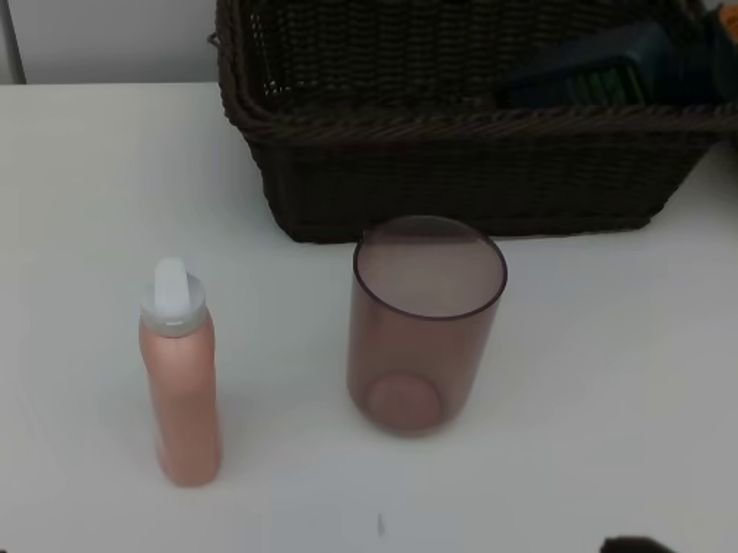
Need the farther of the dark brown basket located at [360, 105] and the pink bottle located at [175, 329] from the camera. the dark brown basket
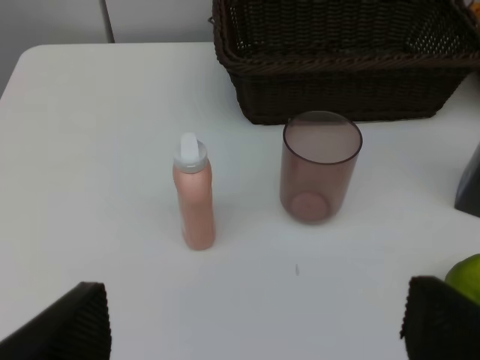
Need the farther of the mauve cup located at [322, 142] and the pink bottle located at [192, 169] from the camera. the mauve cup
